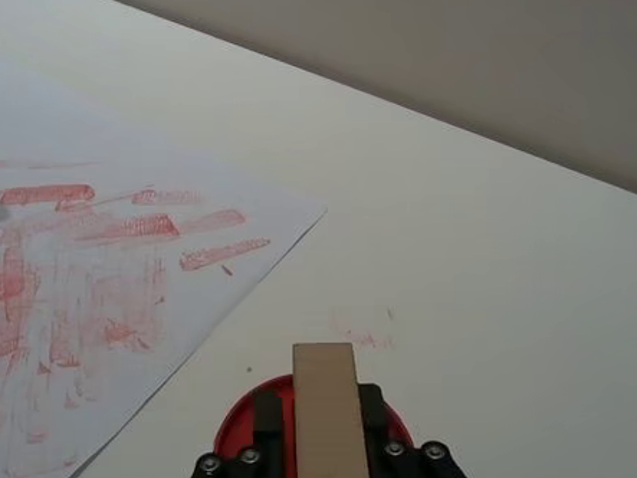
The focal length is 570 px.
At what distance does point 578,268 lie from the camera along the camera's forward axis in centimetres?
26.6

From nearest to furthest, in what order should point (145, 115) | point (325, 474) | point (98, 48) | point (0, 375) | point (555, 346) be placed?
point (325, 474)
point (0, 375)
point (555, 346)
point (145, 115)
point (98, 48)

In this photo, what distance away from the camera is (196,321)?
0.217 metres

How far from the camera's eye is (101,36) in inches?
15.20

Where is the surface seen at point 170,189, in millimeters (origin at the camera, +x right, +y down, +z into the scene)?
(-72, -24, 273)

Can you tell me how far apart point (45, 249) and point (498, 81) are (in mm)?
271

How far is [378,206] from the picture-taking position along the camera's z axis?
11.10 inches

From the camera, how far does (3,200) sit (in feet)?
0.834

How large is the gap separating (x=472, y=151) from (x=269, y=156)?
11.7 centimetres

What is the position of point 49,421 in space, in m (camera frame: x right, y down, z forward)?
(-0.088, 0.059, 0.179)

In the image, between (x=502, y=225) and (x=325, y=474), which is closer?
(x=325, y=474)

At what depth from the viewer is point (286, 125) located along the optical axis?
1.072 ft

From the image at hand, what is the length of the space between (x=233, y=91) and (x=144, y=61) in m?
0.068

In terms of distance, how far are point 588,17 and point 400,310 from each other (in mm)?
203

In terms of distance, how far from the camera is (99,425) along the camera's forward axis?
180 mm

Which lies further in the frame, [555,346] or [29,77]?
[29,77]

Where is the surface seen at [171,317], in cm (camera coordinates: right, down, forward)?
(-5.7, 3.0, 21.7)

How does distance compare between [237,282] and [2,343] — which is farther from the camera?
[237,282]

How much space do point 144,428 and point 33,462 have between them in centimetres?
3.4

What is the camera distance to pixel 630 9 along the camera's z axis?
0.992 ft

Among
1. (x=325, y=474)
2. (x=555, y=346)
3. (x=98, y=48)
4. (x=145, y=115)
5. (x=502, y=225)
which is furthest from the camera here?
(x=98, y=48)

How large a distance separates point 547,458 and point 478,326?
59 mm

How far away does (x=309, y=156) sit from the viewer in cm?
30.6
